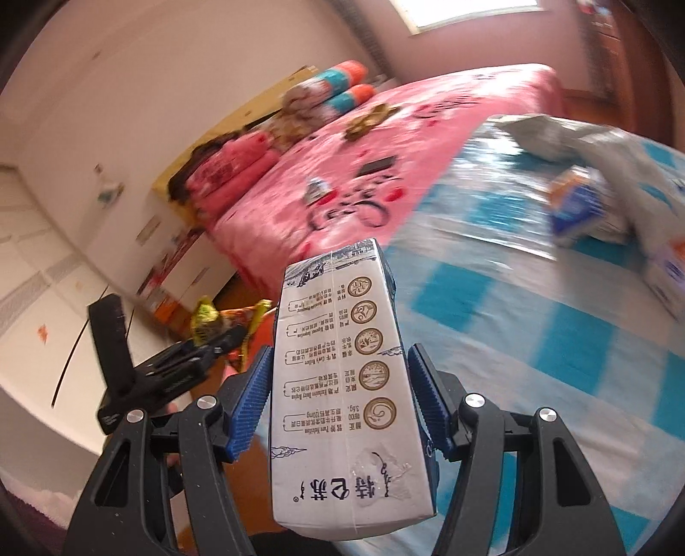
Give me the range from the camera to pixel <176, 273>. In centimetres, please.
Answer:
Around 156.6 centimetres.
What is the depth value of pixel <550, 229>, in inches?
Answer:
Around 7.2 inches.
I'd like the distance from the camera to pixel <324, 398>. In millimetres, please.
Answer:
Around 90 millimetres.
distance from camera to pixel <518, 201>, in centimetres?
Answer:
Around 22.2 centimetres.
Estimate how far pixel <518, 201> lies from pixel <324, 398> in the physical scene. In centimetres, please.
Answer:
Around 26.3 centimetres.
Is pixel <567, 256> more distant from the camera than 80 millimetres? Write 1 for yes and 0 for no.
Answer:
1
